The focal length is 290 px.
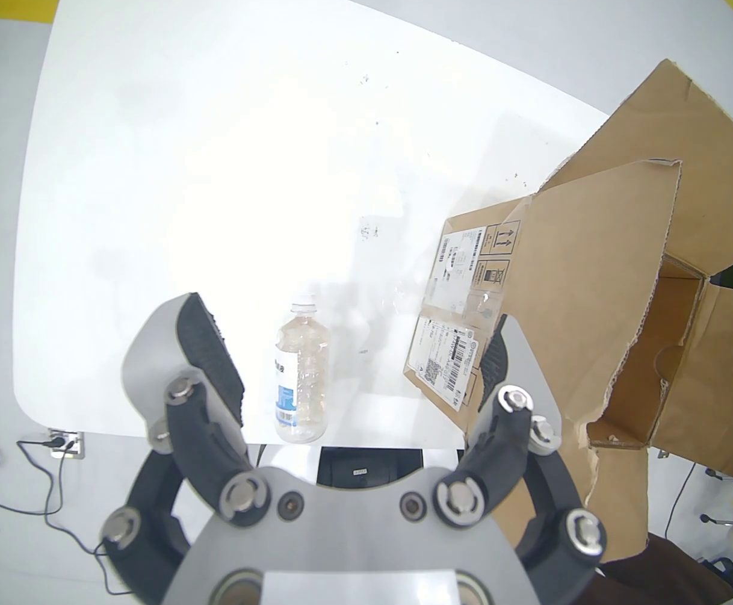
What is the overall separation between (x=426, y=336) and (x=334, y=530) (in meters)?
0.349

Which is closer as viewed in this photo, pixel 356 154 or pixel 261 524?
pixel 261 524

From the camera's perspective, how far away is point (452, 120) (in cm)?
40.2

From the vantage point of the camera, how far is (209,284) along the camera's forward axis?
34.4 centimetres

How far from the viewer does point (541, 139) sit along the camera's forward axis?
0.443m

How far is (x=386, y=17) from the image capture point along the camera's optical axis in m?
0.357

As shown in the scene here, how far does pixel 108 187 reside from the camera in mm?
300

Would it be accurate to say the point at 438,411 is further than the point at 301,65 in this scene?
Yes

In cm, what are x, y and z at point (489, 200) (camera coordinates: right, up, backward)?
(18.5, 15.4, -43.5)

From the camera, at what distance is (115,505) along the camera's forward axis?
2.917 ft

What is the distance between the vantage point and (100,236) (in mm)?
304

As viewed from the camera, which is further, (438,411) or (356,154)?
(438,411)

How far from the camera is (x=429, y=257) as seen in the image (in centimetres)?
42.1

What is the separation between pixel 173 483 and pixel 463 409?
0.864 feet

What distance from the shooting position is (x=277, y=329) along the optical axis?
37.5 cm

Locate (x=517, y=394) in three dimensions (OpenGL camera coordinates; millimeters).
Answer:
(47, -29, -90)

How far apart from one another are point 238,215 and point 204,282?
9.1 cm

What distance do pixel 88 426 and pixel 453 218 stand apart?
1.806ft

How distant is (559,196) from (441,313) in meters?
0.183

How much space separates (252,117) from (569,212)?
348 millimetres

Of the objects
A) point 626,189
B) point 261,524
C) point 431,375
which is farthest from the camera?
point 431,375

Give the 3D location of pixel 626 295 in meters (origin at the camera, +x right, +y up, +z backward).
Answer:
(0.142, 0.004, -0.155)

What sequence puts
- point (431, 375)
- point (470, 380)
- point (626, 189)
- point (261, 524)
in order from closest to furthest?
point (261, 524)
point (626, 189)
point (470, 380)
point (431, 375)
